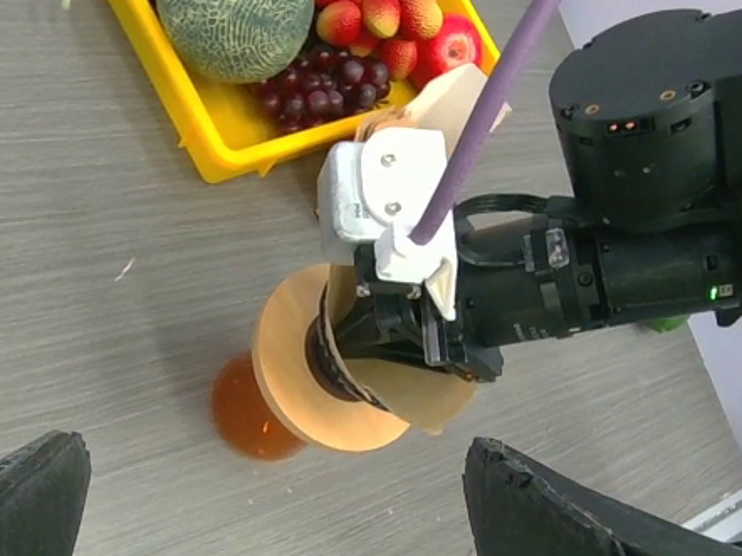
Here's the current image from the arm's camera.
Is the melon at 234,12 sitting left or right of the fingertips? Left.
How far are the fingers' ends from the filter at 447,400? Roughly 23.8 cm.
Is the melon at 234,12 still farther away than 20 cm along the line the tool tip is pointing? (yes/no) Yes.
